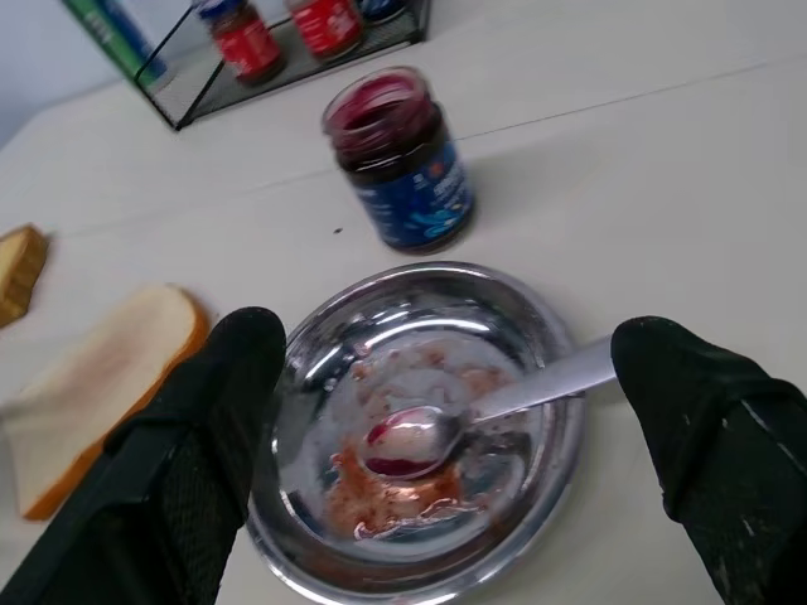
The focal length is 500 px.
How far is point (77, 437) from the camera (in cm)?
28.0
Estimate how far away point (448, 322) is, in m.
0.232
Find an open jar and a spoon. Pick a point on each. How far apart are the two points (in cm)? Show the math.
Open jar: at (400, 160), depth ~ 23.1 cm
Spoon: at (435, 430), depth ~ 20.6 cm
Gap in the image plane ~ 12.0 cm
Depth gap = 23.1 - 20.6 = 2.5 cm
Distance = sqrt(gap in the image plane**2 + depth gap**2) = sqrt(12.0**2 + 2.5**2) = 12.3 cm
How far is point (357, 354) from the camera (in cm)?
24.4
